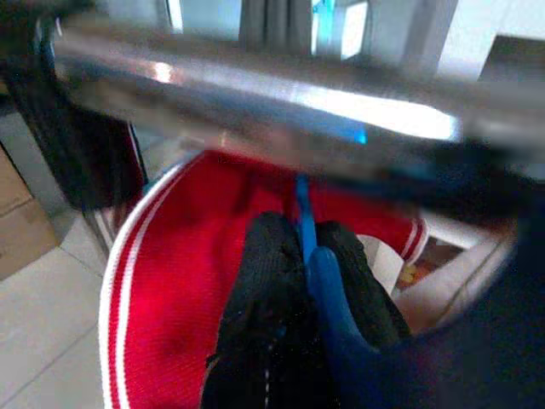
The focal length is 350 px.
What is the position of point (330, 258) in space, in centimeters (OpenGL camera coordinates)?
(1.1, -1.2, -6.9)

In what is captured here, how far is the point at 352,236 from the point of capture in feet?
0.28

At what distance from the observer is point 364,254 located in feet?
0.27

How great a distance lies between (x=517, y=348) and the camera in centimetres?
5.3

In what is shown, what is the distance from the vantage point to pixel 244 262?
0.07m

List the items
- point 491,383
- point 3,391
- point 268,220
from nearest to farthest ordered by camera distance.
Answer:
point 491,383 < point 268,220 < point 3,391

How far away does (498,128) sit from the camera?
3.43 inches

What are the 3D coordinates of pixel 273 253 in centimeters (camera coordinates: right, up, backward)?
(0.0, -1.1, -7.1)

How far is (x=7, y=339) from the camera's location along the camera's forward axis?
922 millimetres

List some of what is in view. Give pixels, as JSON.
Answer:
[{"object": "clothes rail", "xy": [255, 94]}, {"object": "blue hanger", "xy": [319, 282]}]

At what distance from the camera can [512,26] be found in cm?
42.7

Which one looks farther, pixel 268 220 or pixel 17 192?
pixel 17 192

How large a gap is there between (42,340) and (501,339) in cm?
115.2

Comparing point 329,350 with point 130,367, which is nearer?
point 329,350

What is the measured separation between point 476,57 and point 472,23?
1.75 inches

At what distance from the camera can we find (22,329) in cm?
94.2
